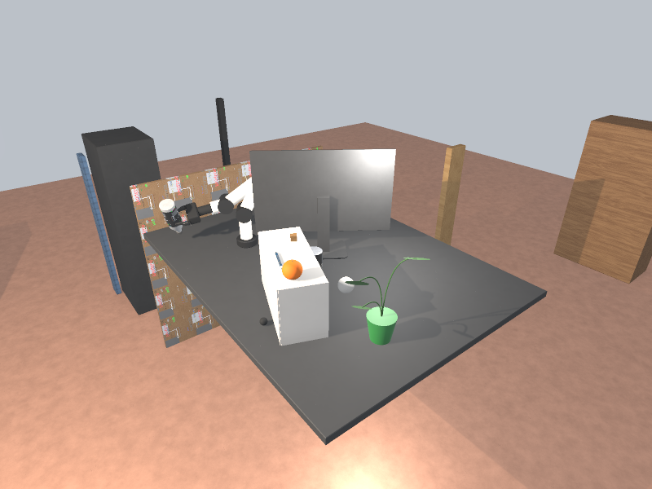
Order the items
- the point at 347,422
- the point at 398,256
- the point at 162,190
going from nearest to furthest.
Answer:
the point at 347,422 < the point at 398,256 < the point at 162,190

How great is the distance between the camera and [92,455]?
1.967m

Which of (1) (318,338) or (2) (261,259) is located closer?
(1) (318,338)

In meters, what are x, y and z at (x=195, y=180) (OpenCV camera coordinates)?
(-0.684, -0.334, 2.298)

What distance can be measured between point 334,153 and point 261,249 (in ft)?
1.697

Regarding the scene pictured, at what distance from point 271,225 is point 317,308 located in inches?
25.68

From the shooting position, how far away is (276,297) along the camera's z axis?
4.647ft

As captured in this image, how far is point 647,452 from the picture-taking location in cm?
198.4

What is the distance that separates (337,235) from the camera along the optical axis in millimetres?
2220

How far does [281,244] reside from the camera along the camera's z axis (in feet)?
5.421

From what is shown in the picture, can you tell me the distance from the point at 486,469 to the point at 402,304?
87.1 centimetres

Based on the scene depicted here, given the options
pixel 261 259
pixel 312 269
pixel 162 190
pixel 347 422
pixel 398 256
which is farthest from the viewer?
pixel 162 190

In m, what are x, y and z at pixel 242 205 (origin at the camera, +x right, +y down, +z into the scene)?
(-0.385, -0.178, 2.027)

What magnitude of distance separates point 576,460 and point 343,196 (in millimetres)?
1563

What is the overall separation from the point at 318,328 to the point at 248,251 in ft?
2.320

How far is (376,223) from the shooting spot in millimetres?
2023

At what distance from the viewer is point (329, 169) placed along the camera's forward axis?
1887 millimetres

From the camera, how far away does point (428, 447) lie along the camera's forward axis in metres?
2.005

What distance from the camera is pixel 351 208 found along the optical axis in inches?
77.93

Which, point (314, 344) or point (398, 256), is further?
point (398, 256)

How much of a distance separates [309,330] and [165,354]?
1397mm

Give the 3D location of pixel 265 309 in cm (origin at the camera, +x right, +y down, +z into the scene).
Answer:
(-23.1, 24.7, 167.6)
